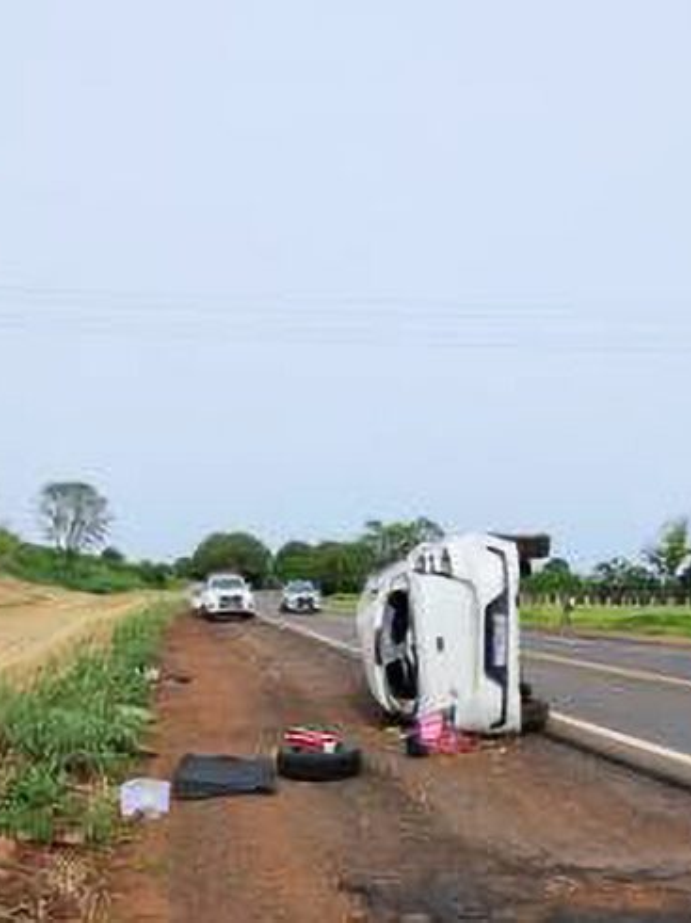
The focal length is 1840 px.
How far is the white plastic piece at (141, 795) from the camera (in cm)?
1231.2
